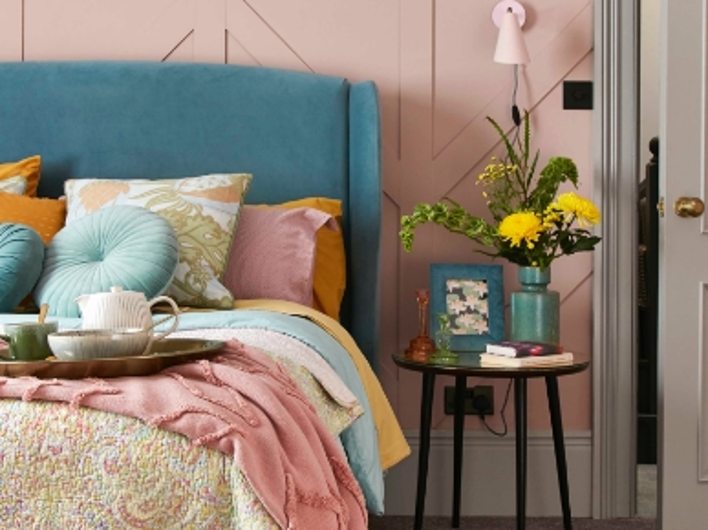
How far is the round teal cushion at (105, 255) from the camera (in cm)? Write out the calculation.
Endpoints: (35, 287), (178, 249)
True span ~ 35.9 cm
Apparent span = sqrt((178 - 35)**2 + (287 - 249)**2) = 148 px
Focal length ~ 1110 px
Depth = focal length * true span / apparent span = 1110 * 35.9 / 148 = 269.2 cm
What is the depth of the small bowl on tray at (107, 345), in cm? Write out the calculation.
Endpoints: (48, 345), (150, 345)
True span ~ 15.8 cm
Apparent span = 150 - 48 = 102 px
Depth = focal length * true span / apparent span = 1110 * 15.8 / 102 = 171.9 cm
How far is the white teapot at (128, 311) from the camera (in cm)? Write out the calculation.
Endpoints: (78, 307), (179, 311)
True span ~ 16.5 cm
Apparent span = sqrt((179 - 78)**2 + (311 - 307)**2) = 101 px
Depth = focal length * true span / apparent span = 1110 * 16.5 / 101 = 181.3 cm
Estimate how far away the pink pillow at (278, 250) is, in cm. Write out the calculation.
Endpoints: (238, 222), (333, 222)
True span ~ 26.7 cm
Apparent span = 333 - 238 = 95 px
Depth = focal length * true span / apparent span = 1110 * 26.7 / 95 = 312.0 cm
